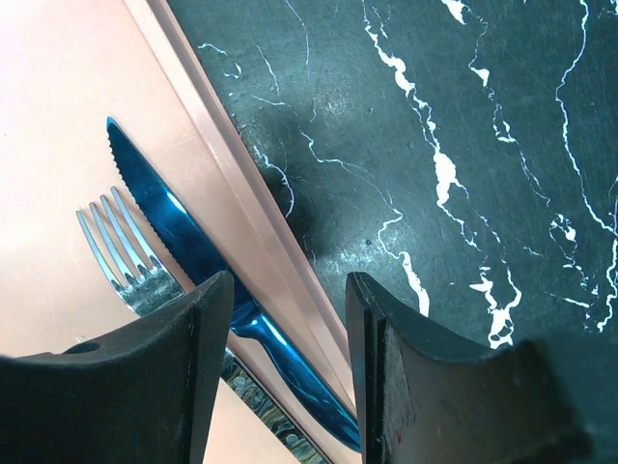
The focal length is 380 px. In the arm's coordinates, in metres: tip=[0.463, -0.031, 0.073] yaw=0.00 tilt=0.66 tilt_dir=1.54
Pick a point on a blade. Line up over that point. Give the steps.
Blade: at (189, 246)
Where the gripper would land: (289, 250)
Offset right in the picture ≈ -0.048 m
Offset up in the picture ≈ 0.004 m
Picture right, in the arm's axes = (cos(yaw), sin(yaw)) = (cos(0.00), sin(0.00)) = (1.000, 0.000)
Picture up, in the arm's axes = (-sin(yaw), cos(yaw)) = (0.000, 1.000)
Move = offset right * picture right + offset up * picture up = -0.048 * (1.000, 0.000) + 0.004 * (0.000, 1.000) = (-0.048, 0.004) m
New position = tip + move = (0.463, -0.031) + (-0.048, 0.004) = (0.415, -0.027) m
Length of the move = sqrt((-0.048)^2 + 0.004^2) = 0.048 m
Lined up before moving (within 0.02 m)? 0.048 >= 0.02, so no
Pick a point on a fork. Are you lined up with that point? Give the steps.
Fork: at (151, 287)
Where the gripper would land: (289, 250)
Offset right in the picture ≈ -0.062 m
Offset up in the picture ≈ -0.011 m
Picture right, in the arm's axes = (cos(yaw), sin(yaw)) = (cos(0.00), sin(0.00)) = (1.000, 0.000)
Picture up, in the arm's axes = (-sin(yaw), cos(yaw)) = (0.000, 1.000)
Move = offset right * picture right + offset up * picture up = -0.062 * (1.000, 0.000) + (-0.011) * (0.000, 1.000) = (-0.062, -0.011) m
New position = tip + move = (0.463, -0.031) + (-0.062, -0.011) = (0.401, -0.042) m
Length of the move = sqrt((-0.062)^2 + (-0.011)^2) = 0.063 m
Lined up (within 0.02 m)? 0.063 >= 0.02, so no
